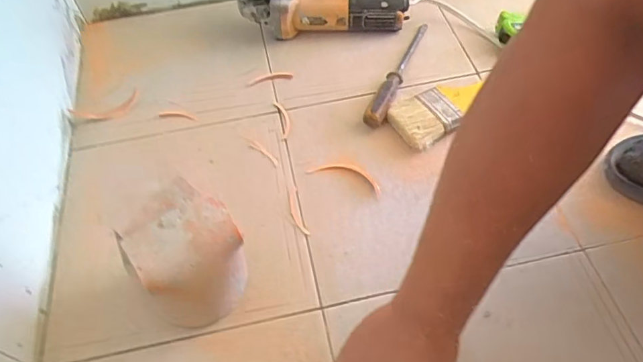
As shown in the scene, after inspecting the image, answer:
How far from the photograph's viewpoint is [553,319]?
0.51 meters

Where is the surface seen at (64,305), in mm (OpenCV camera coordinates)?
(-279, 135, 507)

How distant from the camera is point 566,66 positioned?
9.89 inches

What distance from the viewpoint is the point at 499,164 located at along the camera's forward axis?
0.29 m

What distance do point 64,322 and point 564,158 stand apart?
0.50 meters

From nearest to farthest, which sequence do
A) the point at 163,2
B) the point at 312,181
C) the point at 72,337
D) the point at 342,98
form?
the point at 72,337 < the point at 312,181 < the point at 342,98 < the point at 163,2

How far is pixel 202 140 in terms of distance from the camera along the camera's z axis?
631 mm

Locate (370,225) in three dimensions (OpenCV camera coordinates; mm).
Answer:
(58, 53, 558)

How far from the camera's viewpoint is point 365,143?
24.80 inches

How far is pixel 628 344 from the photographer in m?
0.47

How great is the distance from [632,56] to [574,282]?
344mm

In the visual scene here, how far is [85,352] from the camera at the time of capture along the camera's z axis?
47.8 cm

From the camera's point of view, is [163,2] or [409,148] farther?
[163,2]

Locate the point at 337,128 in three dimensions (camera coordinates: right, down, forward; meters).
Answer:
(0.022, -0.072, 0.645)

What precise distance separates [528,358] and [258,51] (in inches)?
21.27

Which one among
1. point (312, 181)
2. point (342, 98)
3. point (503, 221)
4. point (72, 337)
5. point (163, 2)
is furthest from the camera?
point (163, 2)

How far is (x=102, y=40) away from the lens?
740 mm

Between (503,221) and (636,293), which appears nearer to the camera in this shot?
(503,221)

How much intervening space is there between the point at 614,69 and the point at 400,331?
0.23m

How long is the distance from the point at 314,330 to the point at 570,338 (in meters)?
0.28

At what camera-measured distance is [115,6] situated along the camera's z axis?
2.533 feet

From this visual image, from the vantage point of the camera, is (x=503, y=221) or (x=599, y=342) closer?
(x=503, y=221)

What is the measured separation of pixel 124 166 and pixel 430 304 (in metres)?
0.44
